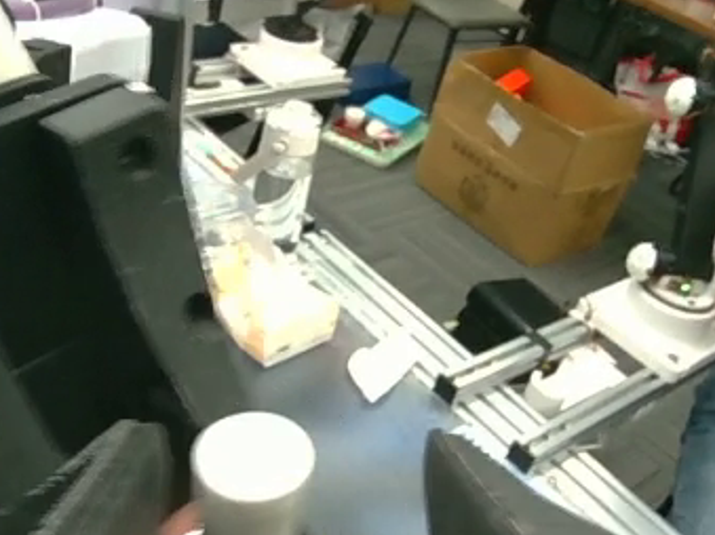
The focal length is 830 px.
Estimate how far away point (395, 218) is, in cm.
280.3
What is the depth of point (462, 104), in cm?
275.4
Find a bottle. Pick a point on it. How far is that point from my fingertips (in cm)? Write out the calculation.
Where the fingertips would meet: pixel (289, 440), depth ≈ 14.9 cm
Bottle: pixel (279, 171), depth ≈ 95.8 cm
Ahead = object depth - fingertip depth = 95.8 - 14.9 = 80.9 cm
Right of the fingertips ≈ -2.9 cm
Down from the fingertips ≈ -21.2 cm
Straight-line distance = sqrt(ahead^2 + right^2 + down^2) = sqrt(80.9^2 + (-2.9)^2 + (-21.2)^2) = 83.7 cm
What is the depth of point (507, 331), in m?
1.799
